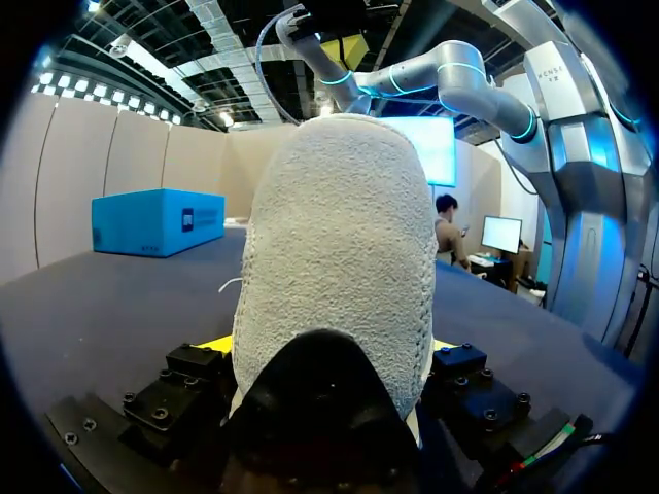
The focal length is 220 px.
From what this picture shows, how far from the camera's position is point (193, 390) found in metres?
0.05

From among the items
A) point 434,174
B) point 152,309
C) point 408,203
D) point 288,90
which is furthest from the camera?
point 288,90

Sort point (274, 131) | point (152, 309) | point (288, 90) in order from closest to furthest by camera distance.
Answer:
point (152, 309) → point (274, 131) → point (288, 90)

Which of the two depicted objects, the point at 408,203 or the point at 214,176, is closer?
the point at 408,203

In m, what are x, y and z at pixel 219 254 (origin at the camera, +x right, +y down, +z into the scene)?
(-0.230, 0.005, 0.425)

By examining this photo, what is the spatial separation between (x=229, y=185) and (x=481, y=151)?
3.24m

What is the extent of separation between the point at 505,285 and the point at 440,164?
4.829ft

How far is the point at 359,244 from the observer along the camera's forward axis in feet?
0.19

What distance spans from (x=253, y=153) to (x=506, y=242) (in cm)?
312.2

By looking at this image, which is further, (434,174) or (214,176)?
(214,176)

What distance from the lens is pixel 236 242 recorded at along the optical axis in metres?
0.60

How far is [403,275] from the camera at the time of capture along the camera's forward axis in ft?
0.19

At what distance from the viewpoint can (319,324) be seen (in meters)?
0.05

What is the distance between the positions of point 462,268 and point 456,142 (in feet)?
4.66

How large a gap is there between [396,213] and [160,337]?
0.19 meters

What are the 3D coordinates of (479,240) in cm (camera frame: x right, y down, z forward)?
(186.7, -14.6, 221.3)

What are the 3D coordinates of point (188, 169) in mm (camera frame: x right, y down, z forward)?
(-1653, -989, 2080)

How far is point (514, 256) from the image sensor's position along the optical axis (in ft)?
5.71

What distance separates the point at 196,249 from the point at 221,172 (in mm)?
2447

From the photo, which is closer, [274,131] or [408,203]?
[408,203]

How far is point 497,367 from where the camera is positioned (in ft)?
0.37

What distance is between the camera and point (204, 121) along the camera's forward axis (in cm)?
458.2

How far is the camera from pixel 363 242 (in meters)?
0.06
